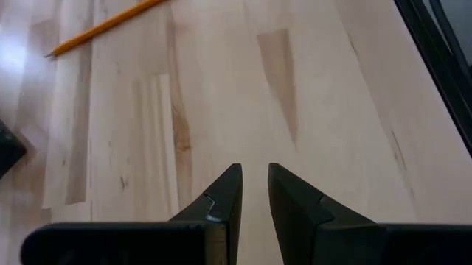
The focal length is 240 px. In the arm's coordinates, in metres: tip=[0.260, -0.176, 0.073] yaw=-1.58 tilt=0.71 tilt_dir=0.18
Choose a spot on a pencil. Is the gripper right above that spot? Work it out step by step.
Pencil: pixel (113, 21)
Going straight down, the gripper lands at: (269, 195)
Offset right in the image ≈ -0.170 m
Offset up in the image ≈ 0.199 m
Image right, in the arm's axes = (cos(yaw), sin(yaw)) = (cos(-1.58), sin(-1.58)) = (-0.009, -1.000)
Image up, in the arm's axes = (-sin(yaw), cos(yaw)) = (1.000, -0.009)
Move = offset right · image right + offset up · image up = -0.170 · (-0.009, -1.000) + 0.199 · (1.000, -0.009) = (0.201, 0.168) m
Goal = tip + move = (0.260, -0.176) + (0.201, 0.168) = (0.461, -0.008) m
Length of the move = √(0.201² + 0.168²) = 0.262 m
Lined up (within 0.02 m)? 0.262 ≥ 0.02, so no
